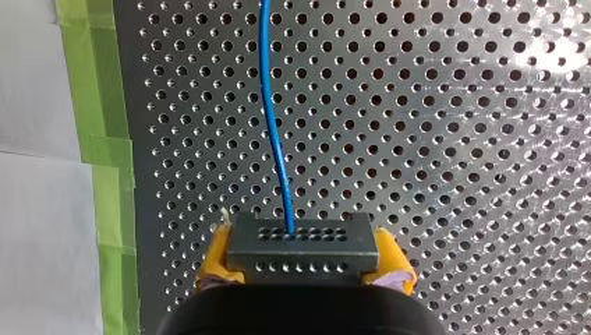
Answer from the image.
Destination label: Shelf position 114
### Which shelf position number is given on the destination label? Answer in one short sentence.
The label gives shelf position 114.

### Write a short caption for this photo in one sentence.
A blue cable runs across a sheet full of holes towards your gripper.

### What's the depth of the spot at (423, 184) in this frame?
13.7 inches

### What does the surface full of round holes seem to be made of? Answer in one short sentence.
It seems to be made of shiny metal.

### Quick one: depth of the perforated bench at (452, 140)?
13.1 inches

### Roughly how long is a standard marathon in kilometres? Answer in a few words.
About 42 kilometres

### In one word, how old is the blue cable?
Unknown

